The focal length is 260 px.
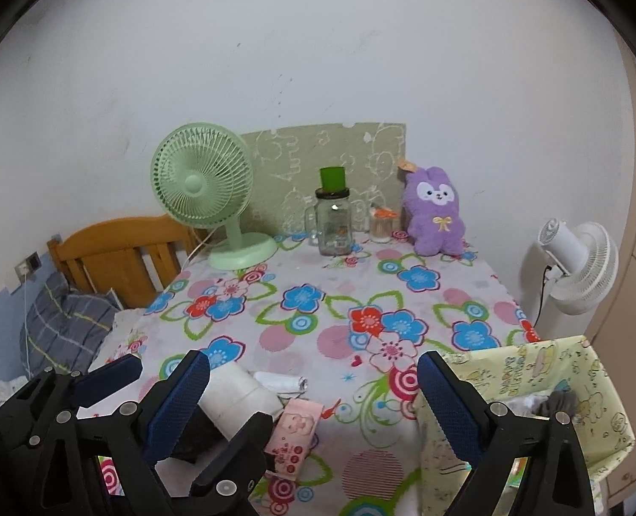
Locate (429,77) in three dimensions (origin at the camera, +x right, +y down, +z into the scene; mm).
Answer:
(270, -447, 485)

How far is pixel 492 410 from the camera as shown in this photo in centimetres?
6.0

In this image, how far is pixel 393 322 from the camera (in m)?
0.368

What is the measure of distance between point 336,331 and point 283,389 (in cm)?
12.6

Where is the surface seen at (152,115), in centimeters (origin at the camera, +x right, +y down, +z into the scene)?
(-46.8, -42.5, 56.3)

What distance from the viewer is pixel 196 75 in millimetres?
514

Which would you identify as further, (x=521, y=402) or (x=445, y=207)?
(x=445, y=207)

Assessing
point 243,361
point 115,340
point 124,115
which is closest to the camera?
point 243,361

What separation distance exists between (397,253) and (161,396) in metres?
0.542

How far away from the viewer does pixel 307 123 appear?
57.6cm

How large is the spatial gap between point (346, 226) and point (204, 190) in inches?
11.43

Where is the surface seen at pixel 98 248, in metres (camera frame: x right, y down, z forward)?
(-0.836, -0.058, 0.742)

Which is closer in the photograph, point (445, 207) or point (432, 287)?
point (432, 287)

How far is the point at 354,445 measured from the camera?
0.210 meters

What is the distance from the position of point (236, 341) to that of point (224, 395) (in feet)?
0.453

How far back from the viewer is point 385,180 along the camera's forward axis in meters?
0.624

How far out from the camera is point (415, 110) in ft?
1.746

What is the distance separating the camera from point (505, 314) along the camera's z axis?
1.146 ft

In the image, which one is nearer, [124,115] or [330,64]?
[330,64]

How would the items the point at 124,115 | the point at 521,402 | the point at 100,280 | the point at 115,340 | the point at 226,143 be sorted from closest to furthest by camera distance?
the point at 521,402, the point at 226,143, the point at 115,340, the point at 124,115, the point at 100,280

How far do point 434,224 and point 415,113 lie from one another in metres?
0.282

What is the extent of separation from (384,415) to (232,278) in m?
0.402

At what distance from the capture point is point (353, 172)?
0.625m
